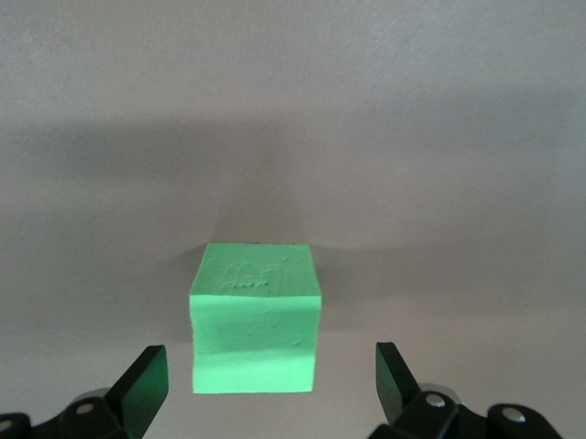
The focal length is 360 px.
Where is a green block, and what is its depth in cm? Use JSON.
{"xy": [255, 297], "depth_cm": 16.2}
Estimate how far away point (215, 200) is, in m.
0.206
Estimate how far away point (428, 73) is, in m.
0.190
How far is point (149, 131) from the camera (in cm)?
19.0
